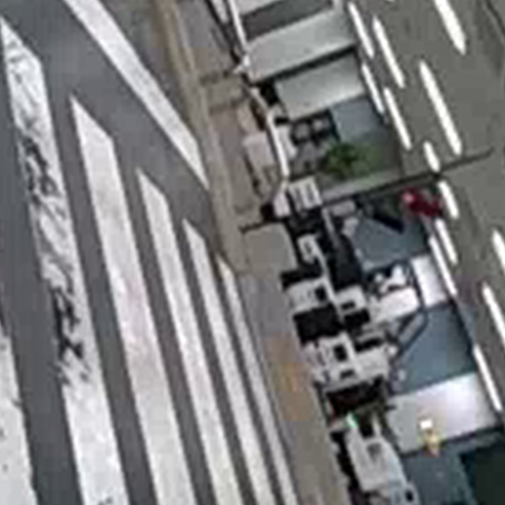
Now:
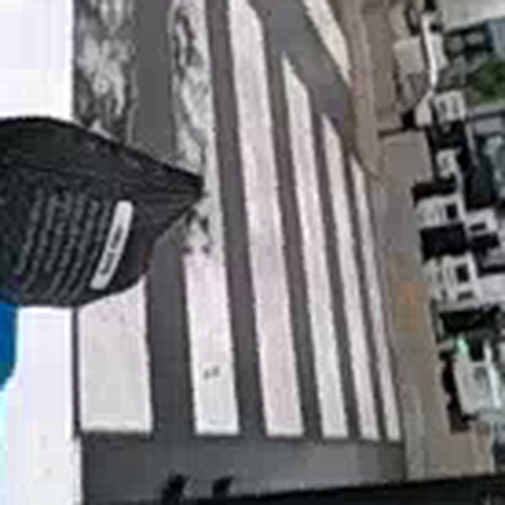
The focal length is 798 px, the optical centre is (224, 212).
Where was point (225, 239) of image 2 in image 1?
[101, 361]
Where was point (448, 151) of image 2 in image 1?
[308, 236]
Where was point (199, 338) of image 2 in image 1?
[88, 469]
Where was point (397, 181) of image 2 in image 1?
[264, 271]
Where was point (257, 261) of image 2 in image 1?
[137, 377]
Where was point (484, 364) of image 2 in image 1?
[375, 439]
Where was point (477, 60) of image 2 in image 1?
[324, 144]
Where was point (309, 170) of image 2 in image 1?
[177, 276]
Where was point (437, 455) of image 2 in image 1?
out of view
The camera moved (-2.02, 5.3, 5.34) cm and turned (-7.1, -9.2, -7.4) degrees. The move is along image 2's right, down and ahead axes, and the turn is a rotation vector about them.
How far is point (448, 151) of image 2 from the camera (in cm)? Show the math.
Same point in image 1: (308, 236)
Lens distortion: small
With the camera's turn undone = (308, 236) rotated by (7.1, 9.2, 7.4) degrees = (444, 156)
Shift in y = 156 - 151 = 5 px, too small to triangulate
Depth: about 940.8 cm
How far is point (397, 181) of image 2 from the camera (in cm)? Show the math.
Same point in image 1: (264, 271)
Lens distortion: small
With the camera's turn undone = (264, 271) rotated by (7.1, 9.2, 7.4) degrees = (393, 185)
Shift in x = 393 - 397 = -4 px, too small to triangulate
Depth: about 731.0 cm
